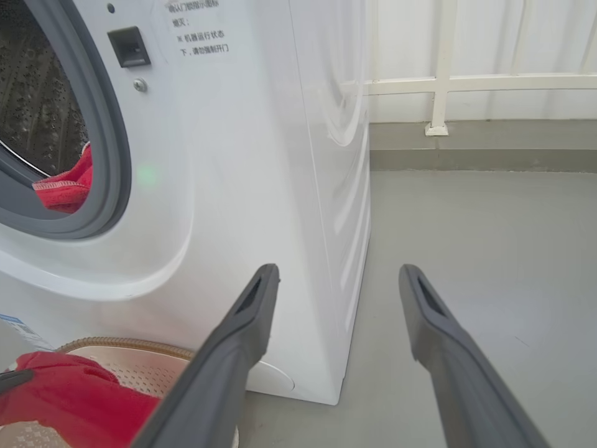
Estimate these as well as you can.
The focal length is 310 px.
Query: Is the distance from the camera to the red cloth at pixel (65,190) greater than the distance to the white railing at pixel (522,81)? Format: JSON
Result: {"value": false}
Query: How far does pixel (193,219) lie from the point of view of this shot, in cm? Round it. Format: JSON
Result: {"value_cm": 24}
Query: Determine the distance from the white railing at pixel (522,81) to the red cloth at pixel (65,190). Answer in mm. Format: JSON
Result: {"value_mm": 1017}
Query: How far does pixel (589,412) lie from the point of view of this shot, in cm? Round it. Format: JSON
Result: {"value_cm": 35}
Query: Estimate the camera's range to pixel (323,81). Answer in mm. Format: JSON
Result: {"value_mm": 239}
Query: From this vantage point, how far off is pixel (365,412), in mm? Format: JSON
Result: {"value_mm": 411}
